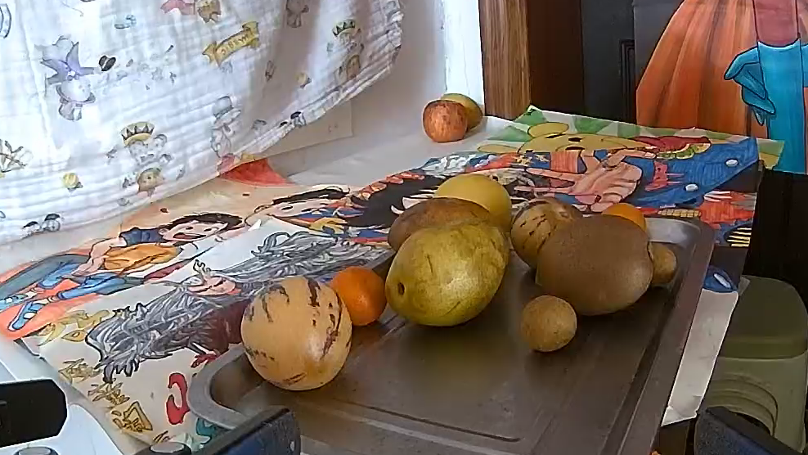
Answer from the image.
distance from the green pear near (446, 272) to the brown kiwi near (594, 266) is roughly 7.4cm
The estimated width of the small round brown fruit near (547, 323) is 2.7cm.
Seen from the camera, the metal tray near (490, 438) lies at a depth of 23.4cm.
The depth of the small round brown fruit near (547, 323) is 28.4cm.
